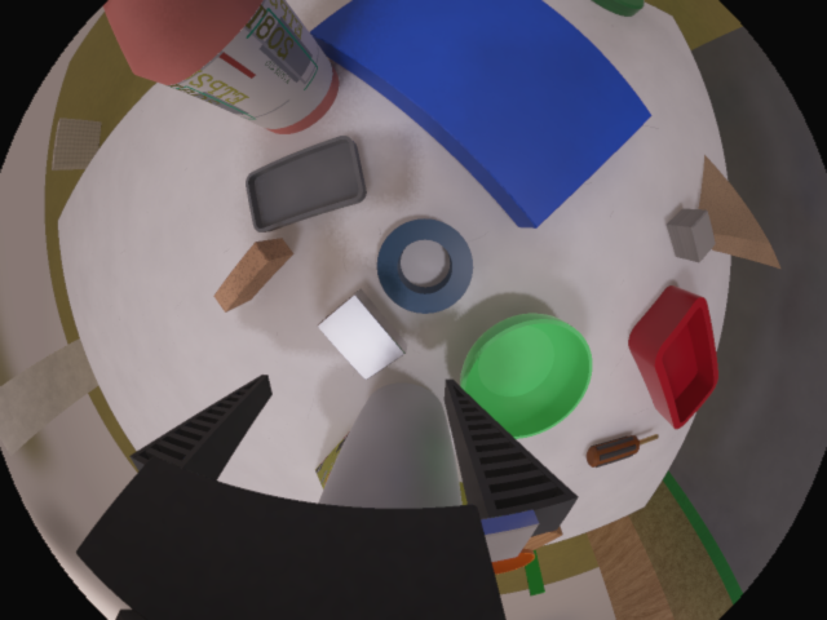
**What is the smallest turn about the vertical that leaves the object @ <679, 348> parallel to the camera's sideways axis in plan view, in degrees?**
44 deg

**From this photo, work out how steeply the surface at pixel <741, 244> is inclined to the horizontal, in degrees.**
89 deg

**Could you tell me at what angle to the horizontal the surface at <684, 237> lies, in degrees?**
90 deg

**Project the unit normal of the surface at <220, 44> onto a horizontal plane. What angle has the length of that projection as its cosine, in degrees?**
1 deg

